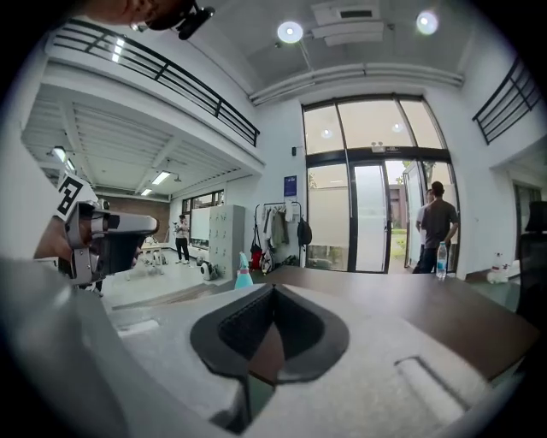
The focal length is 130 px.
How do point (224,237) and point (338,248) compare, which is closer to the camera? Tell me briefly.
Measured from the camera, the closer of point (224,237) and point (338,248) is point (338,248).
Depth estimate for point (242,217), please. Tell me briefly.
From where the picture was taken, point (242,217) is about 3.13 metres away.
Q: distance between point (349,254) and point (242,217)? Tell me briefly.
distance from point (349,254) to point (242,217) is roughly 2.55 metres
How far away from the viewer does point (282,153) sit? Tell me briefly.
Measured from the camera, point (282,153) is 2.81 metres away.
Point (226,204) — depth? Tell me briefly.
The distance between the lens and point (226,204) is 3.56 metres.
Depth reading at point (299,189)? Tell me briefly.
From where the picture was taken, point (299,189) is about 2.59 metres away.
